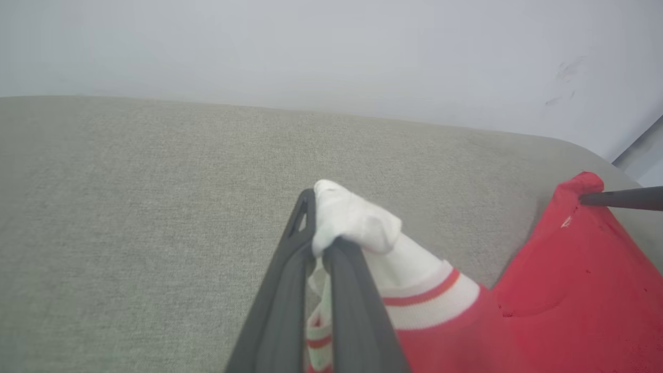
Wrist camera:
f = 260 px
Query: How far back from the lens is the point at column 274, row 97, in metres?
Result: About 0.543 metres
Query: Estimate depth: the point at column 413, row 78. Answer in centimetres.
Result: About 56.8 centimetres
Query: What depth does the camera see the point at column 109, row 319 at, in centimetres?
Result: About 14.7 centimetres
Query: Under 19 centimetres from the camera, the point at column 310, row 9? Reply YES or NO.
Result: NO
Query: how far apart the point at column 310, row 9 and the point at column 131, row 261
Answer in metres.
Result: About 0.464 metres
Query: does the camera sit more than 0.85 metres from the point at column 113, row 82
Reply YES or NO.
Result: NO
